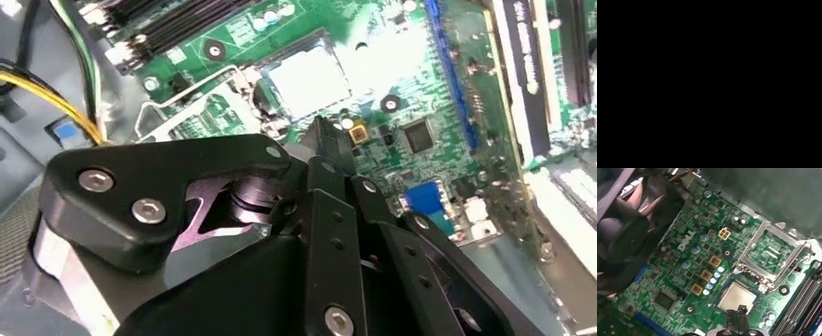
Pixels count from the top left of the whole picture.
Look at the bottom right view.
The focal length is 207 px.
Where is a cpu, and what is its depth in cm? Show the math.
Location: (737, 297)
Opposite edges: (725, 292), (750, 309)
Size in the image = √((750 − 725)² + (309 − 292)²) = 30 px
True size ≈ 3.3 cm
Depth = focal length × true size ÷ size in the image = 207 × 3.3 ÷ 30 = 22.8 cm
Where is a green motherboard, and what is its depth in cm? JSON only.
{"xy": [676, 266], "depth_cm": 23.1}
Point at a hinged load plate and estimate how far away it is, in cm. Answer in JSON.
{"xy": [771, 249], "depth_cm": 23.0}
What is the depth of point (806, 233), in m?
0.20
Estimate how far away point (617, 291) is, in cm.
16.1
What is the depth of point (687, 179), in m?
0.21
